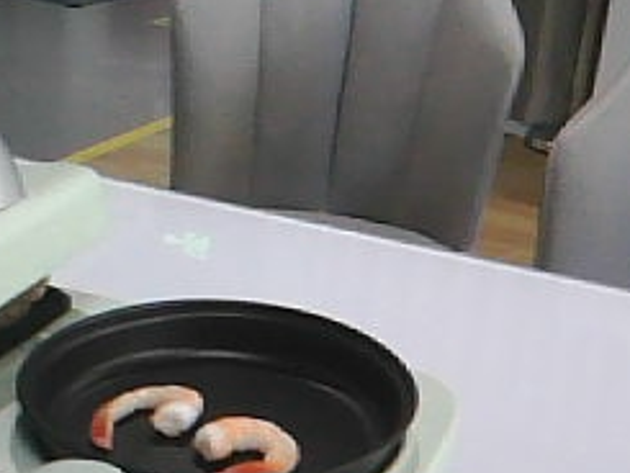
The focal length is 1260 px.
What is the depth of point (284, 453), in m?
0.52
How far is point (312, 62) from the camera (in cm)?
183.5
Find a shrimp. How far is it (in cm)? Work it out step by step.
Pixel: (225, 438)
Opposite edges: (194, 447), (297, 447)
Apparent size = 297 - 194 = 103 px
True size ~ 4.1 cm
Depth = focal length * true size / apparent size = 1260 * 4.1 / 103 = 50.2 cm
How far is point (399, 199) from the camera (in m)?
1.87
